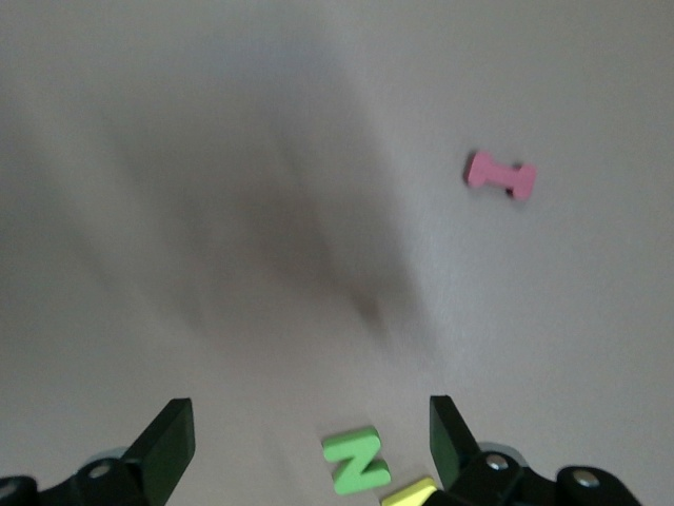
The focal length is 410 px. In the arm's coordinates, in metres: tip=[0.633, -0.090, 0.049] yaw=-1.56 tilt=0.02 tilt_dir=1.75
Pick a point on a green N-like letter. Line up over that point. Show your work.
Green N-like letter: pixel (361, 473)
Where the gripper would land: (320, 354)
Gap right in the image ≈ 0.021 m
Gap up in the image ≈ -0.065 m
Image right, in the arm's axes = (cos(yaw), sin(yaw)) = (cos(-1.56), sin(-1.56)) = (0.011, -1.000)
Image up, in the arm's axes = (-sin(yaw), cos(yaw)) = (1.000, 0.011)
Move = gap right × image right + gap up × image up = 0.021 × (0.011, -1.000) + (-0.065) × (1.000, 0.011) = (-0.065, -0.022) m
New position = tip + move = (0.633, -0.090) + (-0.065, -0.022) = (0.568, -0.112) m
Length of the move = √((-0.065)² + (-0.022)²) = 0.069 m
Lined up before the move (within 0.02 m)? 0.069 ≥ 0.02, so no
